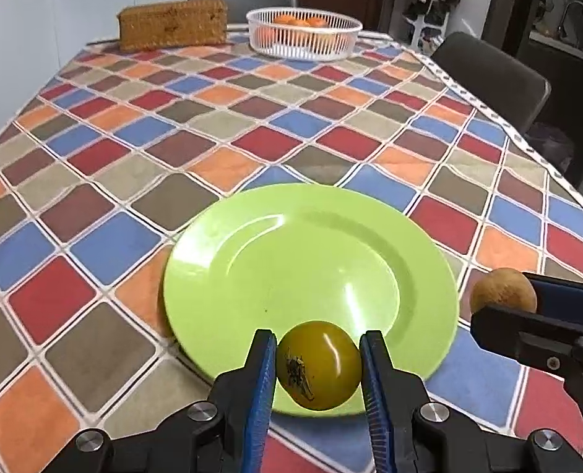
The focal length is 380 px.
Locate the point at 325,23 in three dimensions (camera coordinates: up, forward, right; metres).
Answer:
(0.519, 0.823, 0.076)

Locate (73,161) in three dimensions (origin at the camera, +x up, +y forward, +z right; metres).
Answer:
(0.094, 0.410, -0.270)

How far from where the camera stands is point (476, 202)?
0.402 metres

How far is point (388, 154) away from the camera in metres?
0.462

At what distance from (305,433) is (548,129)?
248.6cm

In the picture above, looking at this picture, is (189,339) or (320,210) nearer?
(189,339)

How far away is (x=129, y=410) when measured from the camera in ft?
0.683

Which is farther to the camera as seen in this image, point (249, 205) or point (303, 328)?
point (249, 205)

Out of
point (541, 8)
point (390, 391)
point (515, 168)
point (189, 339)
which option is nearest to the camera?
point (390, 391)

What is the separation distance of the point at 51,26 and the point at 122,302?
1.866m

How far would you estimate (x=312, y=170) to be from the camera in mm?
418

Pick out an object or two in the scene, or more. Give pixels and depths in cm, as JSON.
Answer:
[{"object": "chequered tablecloth", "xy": [104, 171], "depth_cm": 39.6}, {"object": "wicker box", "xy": [172, 23], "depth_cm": 73.6}, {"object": "brown fruit", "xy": [502, 290], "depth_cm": 13.2}, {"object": "yellow-green tomato", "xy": [319, 366], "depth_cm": 10.7}, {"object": "green plate", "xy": [322, 251], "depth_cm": 31.8}]

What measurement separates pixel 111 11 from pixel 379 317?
193.6 cm

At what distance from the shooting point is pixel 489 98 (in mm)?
655

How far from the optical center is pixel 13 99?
116.8 cm

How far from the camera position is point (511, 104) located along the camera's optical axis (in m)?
0.603

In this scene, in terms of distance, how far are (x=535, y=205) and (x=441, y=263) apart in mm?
234

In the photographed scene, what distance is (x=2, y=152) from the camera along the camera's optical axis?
42.7cm
